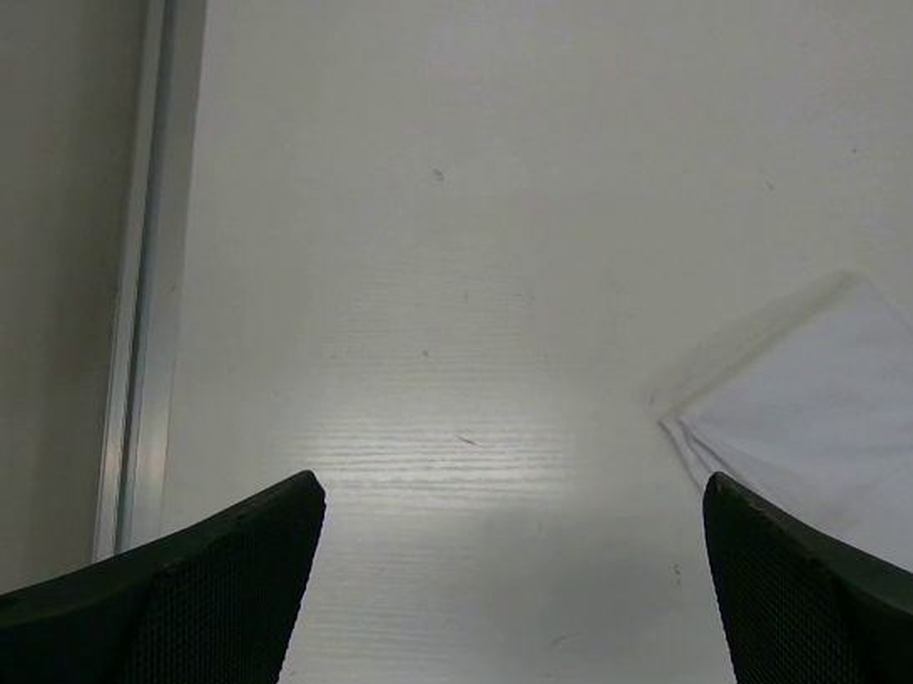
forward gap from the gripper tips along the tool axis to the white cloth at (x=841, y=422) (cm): 16.7
